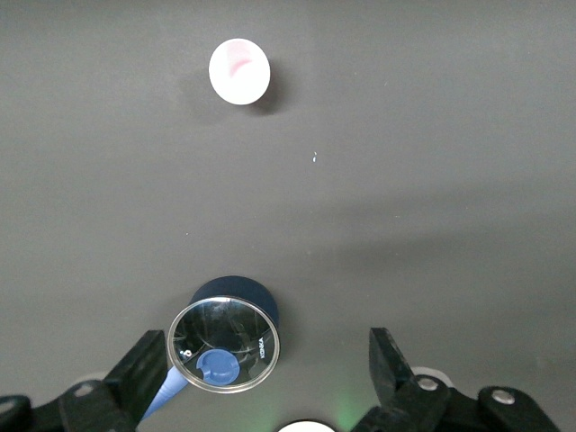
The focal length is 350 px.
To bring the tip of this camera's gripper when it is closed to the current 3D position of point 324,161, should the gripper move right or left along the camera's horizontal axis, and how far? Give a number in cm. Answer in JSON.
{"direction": "right", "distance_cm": 6.3}

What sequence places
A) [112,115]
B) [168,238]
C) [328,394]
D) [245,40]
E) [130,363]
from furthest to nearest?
1. [328,394]
2. [168,238]
3. [112,115]
4. [245,40]
5. [130,363]

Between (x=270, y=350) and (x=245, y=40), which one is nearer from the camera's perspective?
(x=245, y=40)

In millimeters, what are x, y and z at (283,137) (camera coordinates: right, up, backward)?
(-10, 126, -533)

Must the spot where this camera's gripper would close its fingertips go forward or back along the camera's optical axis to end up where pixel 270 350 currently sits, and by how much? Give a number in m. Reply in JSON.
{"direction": "forward", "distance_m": 0.378}

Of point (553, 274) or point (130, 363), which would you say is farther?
point (553, 274)

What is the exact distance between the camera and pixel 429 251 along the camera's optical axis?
584 mm

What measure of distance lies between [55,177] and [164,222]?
183mm

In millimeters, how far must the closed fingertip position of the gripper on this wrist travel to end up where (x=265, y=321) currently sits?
371

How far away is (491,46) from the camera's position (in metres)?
0.496

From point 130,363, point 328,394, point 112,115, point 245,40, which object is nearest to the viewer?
point 130,363

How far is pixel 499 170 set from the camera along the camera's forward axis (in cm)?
54.6

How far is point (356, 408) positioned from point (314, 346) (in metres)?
0.165

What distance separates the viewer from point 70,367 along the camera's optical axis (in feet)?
2.133

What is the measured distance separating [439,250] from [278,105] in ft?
1.161

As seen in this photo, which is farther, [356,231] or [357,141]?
[356,231]

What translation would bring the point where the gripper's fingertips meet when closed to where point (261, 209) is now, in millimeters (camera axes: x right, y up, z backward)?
(-37, 79, -400)

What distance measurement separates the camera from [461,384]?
25.97 inches

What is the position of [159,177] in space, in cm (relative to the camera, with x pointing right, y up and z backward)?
(-20.7, 6.6, -55.0)

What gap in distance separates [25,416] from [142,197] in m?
0.498

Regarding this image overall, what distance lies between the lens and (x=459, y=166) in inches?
21.43

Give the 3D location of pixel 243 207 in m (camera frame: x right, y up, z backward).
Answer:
(-0.076, 0.020, -0.564)

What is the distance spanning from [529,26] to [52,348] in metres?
0.942

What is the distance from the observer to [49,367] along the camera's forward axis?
0.650m

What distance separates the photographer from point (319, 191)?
0.556 metres

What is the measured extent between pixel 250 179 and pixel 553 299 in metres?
0.568

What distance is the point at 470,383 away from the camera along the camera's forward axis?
0.659m
